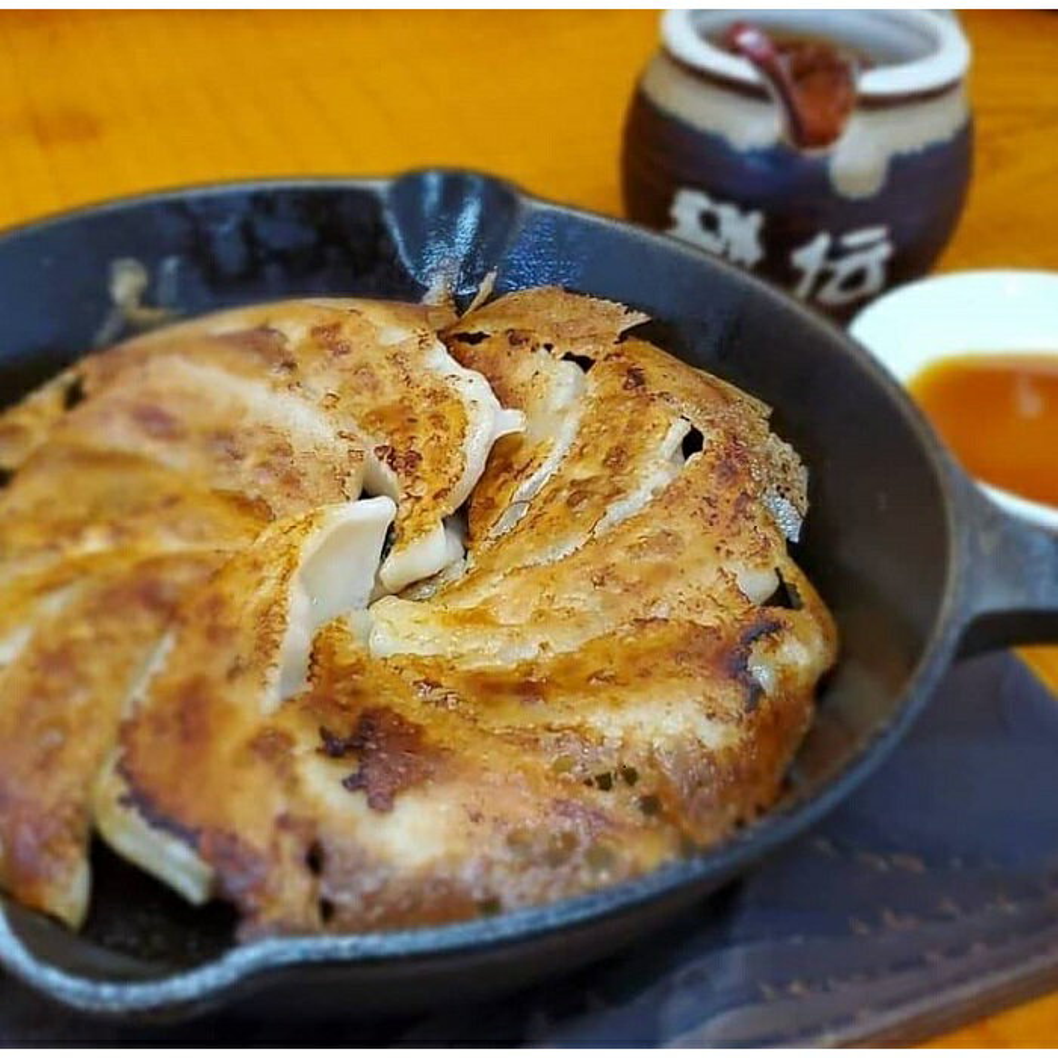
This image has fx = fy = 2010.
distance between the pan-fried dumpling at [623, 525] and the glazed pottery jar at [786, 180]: 0.158 meters
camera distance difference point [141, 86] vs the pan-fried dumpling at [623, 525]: 0.255 meters
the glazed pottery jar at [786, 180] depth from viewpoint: 0.485 meters
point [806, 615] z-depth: 0.352 meters
